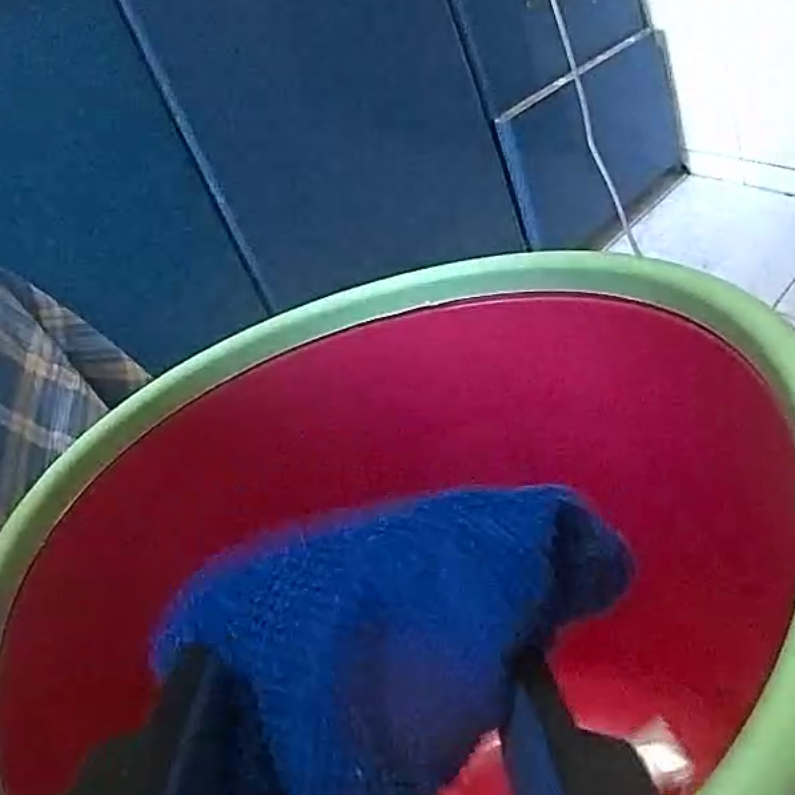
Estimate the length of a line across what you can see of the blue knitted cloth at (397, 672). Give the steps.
Actual size ≈ 4.3 cm
Edges: (285, 536), (467, 757)
Size in pixels = √((467 - 285)² + (757 - 536)²) = 286 px
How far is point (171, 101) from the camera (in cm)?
72.1
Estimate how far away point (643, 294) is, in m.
0.228
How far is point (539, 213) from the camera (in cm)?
108.7
